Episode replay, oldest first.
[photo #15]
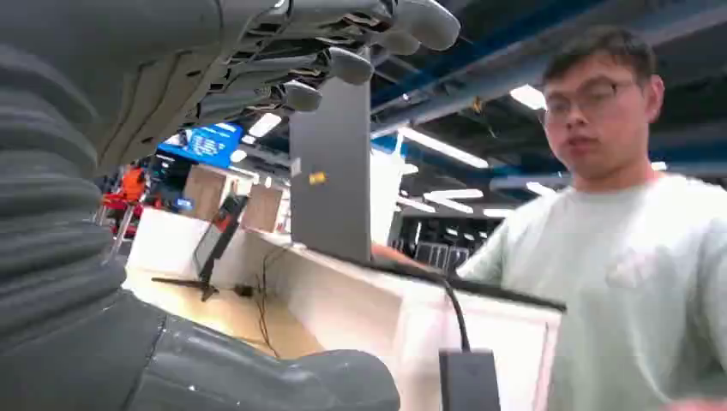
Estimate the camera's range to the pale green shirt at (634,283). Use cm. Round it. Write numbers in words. fifty-two centimetres
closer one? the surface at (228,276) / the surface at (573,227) the surface at (573,227)
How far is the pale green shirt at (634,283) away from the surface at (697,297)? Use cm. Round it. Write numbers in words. seven centimetres
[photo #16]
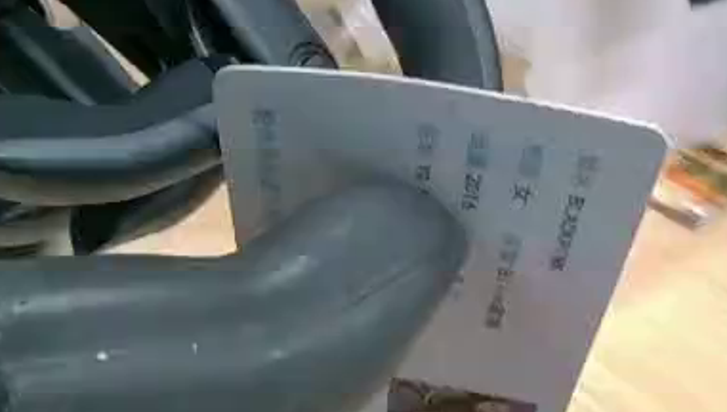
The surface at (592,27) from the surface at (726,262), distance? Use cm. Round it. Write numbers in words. fourteen centimetres
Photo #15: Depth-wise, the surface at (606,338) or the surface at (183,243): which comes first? the surface at (606,338)
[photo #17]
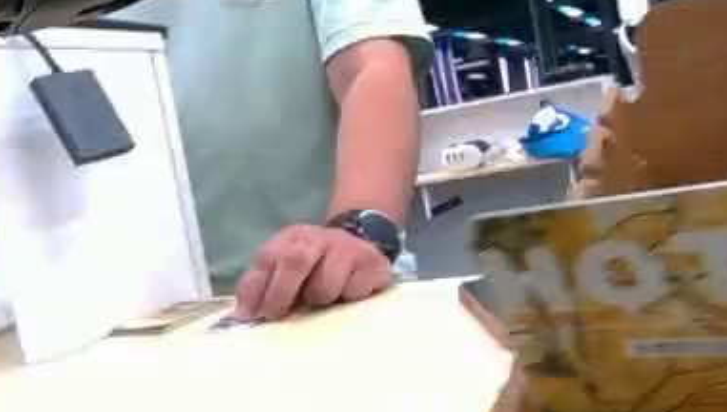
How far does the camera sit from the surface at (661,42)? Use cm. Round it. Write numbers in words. twenty-six centimetres
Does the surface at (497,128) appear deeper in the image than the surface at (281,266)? yes
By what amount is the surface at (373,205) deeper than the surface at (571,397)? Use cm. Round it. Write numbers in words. sixty-four centimetres
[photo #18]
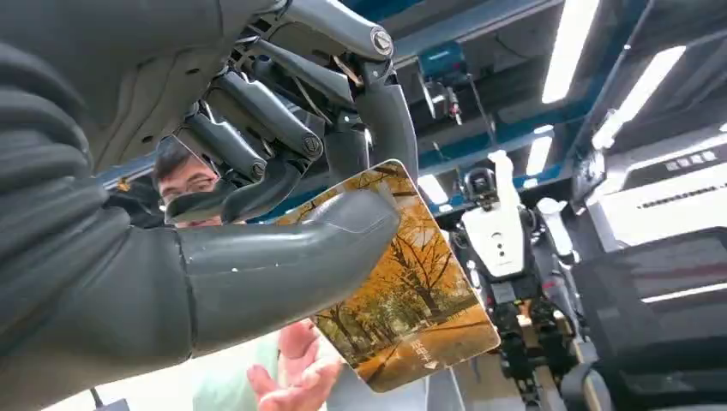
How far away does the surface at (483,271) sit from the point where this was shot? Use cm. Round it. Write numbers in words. one hundred ninety centimetres
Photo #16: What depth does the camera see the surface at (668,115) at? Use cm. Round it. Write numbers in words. forty-nine centimetres
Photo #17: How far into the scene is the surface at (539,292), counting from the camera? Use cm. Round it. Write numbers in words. ten centimetres
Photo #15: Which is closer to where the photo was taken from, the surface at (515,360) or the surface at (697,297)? the surface at (515,360)
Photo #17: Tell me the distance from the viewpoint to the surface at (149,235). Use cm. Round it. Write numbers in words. seventy-one centimetres
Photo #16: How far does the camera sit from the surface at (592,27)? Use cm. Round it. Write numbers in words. forty-one centimetres
